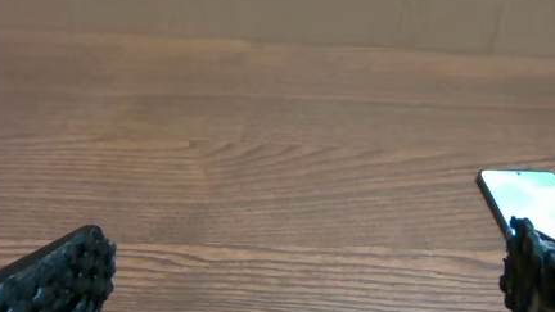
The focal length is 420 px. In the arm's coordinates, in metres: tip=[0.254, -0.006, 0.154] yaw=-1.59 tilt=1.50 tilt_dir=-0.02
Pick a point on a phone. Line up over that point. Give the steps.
Phone: pixel (550, 217)
Going straight down, the gripper lands: below the picture
Offset right in the picture ≈ 0.206 m
Offset up in the picture ≈ 0.175 m
Picture right, in the arm's axes = (cos(yaw), sin(yaw)) = (cos(-1.59), sin(-1.59)) = (-0.019, -1.000)
Picture up, in the arm's axes = (-sin(yaw), cos(yaw)) = (1.000, -0.019)
Move = offset right × picture right + offset up × picture up = 0.206 × (-0.019, -1.000) + 0.175 × (1.000, -0.019) = (0.171, -0.209) m
Goal = tip + move = (0.254, -0.006) + (0.171, -0.209) = (0.425, -0.215) m
Distance to move = √(0.171² + (-0.209)²) = 0.270 m
Lined up before moving (within 0.02 m)? 0.270 ≥ 0.02, so no
